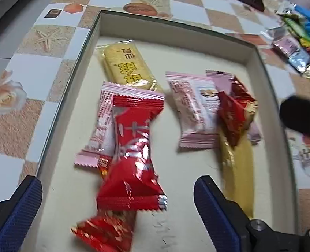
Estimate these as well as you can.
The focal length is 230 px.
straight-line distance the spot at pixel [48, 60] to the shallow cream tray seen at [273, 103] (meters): 0.253
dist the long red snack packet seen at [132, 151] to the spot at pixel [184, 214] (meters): 0.074
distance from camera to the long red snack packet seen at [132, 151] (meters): 0.134
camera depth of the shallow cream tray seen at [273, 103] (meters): 0.220
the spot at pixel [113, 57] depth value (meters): 0.222
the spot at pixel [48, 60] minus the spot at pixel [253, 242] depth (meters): 0.153
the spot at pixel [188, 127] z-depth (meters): 0.197
